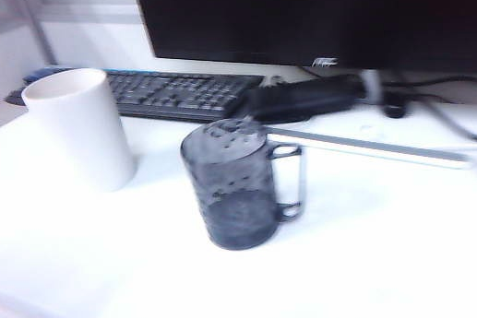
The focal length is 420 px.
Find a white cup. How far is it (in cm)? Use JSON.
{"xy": [72, 105], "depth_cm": 42.0}
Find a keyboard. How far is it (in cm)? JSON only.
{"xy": [168, 96], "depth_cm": 67.9}
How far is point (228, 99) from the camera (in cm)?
63.8
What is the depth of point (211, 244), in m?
0.408
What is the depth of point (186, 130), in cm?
62.2
